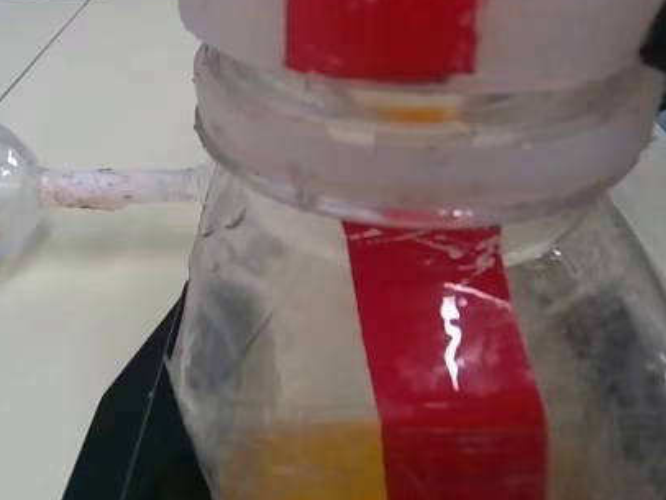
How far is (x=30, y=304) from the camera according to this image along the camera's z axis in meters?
0.26

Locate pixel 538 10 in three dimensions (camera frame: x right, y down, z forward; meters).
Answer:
(0.020, -0.024, 0.063)

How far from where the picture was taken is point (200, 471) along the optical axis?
64 mm

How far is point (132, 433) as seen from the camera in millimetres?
64

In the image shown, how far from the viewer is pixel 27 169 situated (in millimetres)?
252

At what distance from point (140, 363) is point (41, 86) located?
1.366ft

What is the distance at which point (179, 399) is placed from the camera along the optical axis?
0.218ft

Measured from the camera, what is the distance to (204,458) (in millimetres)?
64

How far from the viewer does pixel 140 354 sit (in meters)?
0.07

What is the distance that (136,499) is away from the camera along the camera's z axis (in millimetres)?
59

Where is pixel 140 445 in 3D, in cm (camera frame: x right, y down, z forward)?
(-1.8, 1.9, 6.3)

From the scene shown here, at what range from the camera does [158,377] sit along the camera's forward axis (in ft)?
0.23

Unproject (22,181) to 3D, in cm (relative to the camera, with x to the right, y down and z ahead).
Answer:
(-12.2, -2.7, 25.0)

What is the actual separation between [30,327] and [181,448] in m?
0.22
